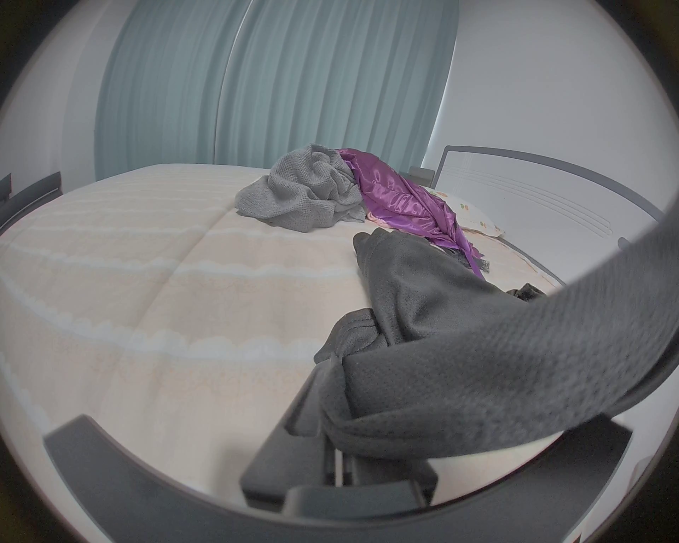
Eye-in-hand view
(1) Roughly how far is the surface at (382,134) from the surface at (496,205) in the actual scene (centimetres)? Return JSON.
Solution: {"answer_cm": 103.5}
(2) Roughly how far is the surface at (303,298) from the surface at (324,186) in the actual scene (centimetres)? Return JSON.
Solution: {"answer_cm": 18.1}
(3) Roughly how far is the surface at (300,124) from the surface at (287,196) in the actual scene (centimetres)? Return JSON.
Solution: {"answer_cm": 133.5}
